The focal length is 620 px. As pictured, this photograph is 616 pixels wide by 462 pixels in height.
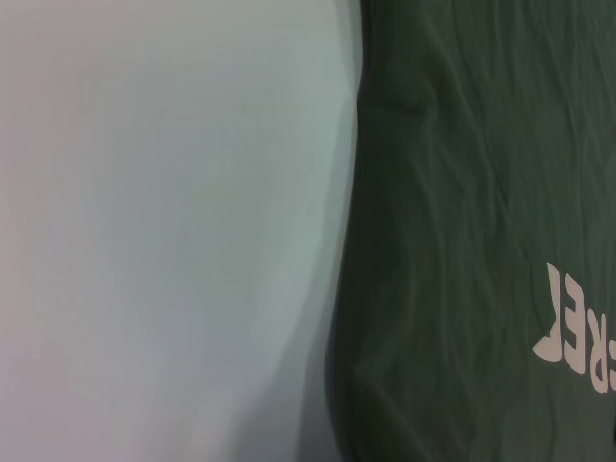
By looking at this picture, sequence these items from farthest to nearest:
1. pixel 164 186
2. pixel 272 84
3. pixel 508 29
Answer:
pixel 508 29
pixel 272 84
pixel 164 186

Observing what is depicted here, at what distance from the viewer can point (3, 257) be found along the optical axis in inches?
4.88

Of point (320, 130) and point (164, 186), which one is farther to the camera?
point (320, 130)

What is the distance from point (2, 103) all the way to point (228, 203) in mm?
62

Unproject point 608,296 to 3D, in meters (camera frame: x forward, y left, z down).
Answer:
(0.411, -0.194, 0.042)

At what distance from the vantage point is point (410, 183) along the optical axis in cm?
22.2

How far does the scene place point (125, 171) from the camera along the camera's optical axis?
0.15 meters

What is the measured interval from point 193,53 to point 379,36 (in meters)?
0.09

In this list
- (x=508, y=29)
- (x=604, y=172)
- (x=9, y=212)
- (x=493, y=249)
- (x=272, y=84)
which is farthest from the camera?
(x=604, y=172)

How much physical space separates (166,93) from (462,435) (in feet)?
0.54

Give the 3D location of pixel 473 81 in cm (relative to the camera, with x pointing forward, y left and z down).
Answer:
(29.4, -7.7, -6.9)

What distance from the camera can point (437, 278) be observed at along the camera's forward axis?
226 mm

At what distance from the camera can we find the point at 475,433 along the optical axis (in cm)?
25.0

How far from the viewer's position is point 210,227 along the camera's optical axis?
0.17 metres

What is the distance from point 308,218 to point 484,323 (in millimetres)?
111

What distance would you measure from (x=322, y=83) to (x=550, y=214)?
192 millimetres

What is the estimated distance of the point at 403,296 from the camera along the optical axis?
209 mm

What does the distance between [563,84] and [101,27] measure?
32.3 centimetres

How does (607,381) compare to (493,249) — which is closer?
(493,249)

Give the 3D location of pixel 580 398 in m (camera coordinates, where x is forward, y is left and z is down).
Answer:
(0.353, -0.151, 0.093)

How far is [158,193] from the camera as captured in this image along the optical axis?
0.506ft

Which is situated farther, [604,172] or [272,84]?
[604,172]

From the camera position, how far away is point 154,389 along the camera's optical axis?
0.15 metres
